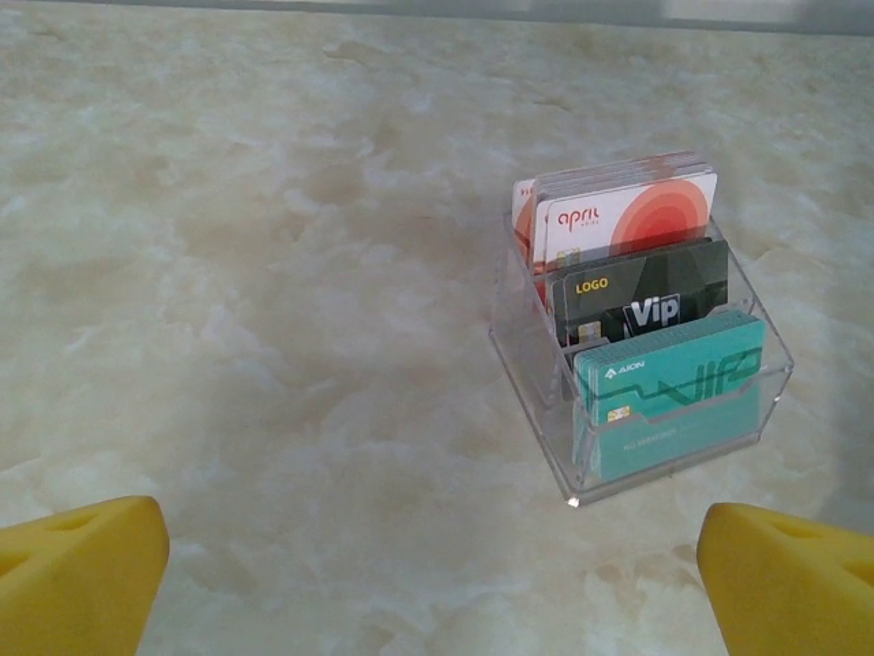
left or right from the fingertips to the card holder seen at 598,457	right
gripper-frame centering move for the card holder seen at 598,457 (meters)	right 0.070 and down 0.074
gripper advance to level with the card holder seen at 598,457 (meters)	0.110
